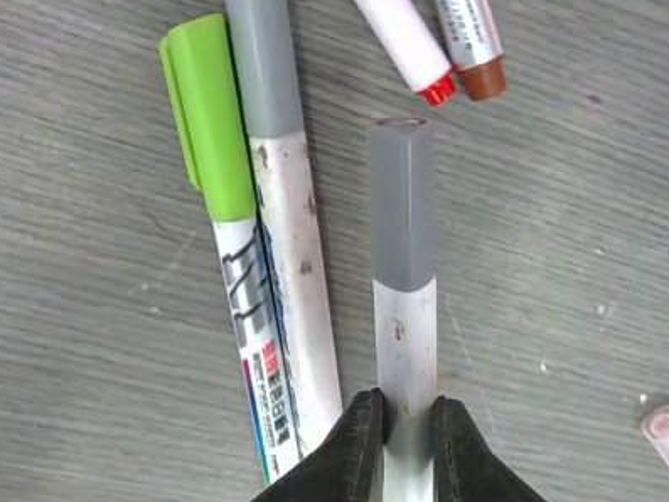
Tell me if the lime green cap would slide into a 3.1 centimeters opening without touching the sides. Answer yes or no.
yes

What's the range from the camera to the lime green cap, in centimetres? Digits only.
13.2

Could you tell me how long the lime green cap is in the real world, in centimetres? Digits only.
4.0

